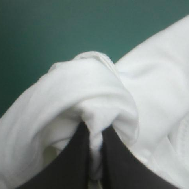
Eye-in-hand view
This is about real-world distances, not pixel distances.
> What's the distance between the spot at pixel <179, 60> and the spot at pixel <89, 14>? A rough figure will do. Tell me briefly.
About 101 mm apart.
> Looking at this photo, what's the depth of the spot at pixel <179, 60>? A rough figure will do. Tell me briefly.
Its depth is about 192 mm.
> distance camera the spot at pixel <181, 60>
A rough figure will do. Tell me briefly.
Close to 192 mm.
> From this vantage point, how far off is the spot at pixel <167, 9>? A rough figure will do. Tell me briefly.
About 202 mm.
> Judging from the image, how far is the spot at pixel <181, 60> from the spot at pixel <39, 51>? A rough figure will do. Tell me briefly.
About 139 mm, straight-line.
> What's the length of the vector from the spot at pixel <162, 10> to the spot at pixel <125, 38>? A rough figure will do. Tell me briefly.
About 50 mm apart.
